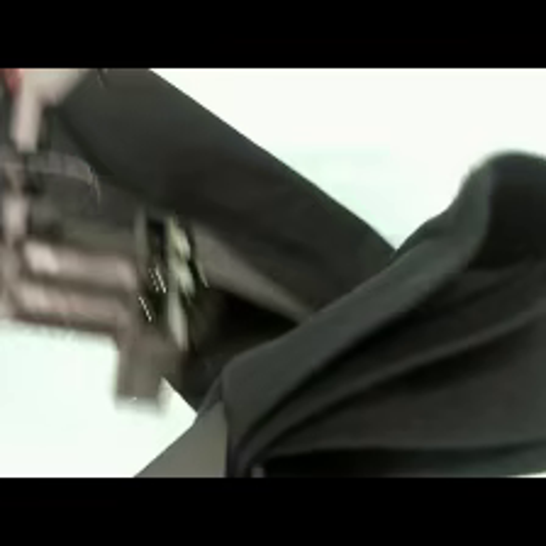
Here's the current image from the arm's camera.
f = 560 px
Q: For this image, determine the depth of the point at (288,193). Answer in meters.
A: 0.375 meters.
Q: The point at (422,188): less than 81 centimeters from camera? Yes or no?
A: Yes.
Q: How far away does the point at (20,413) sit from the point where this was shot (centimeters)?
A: 53.2 centimeters.
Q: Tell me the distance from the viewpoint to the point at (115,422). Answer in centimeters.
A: 48.1 centimeters.
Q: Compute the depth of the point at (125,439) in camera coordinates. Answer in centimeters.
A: 47.8 centimeters.
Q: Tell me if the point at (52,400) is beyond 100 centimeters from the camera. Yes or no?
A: No.
